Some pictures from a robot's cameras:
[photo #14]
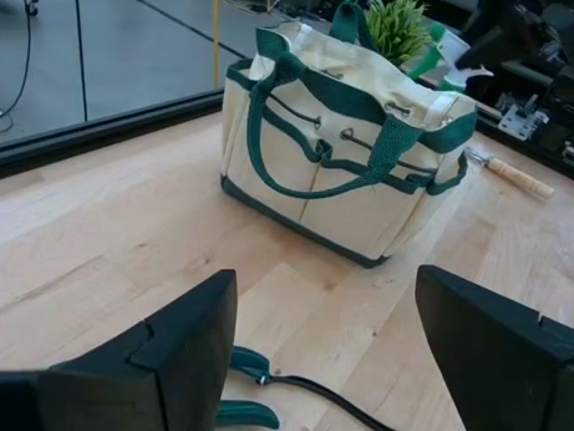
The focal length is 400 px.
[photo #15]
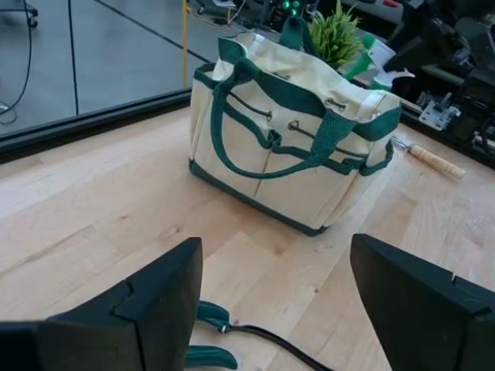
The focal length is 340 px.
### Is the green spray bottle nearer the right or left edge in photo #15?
right

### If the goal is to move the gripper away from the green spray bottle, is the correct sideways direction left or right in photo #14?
left

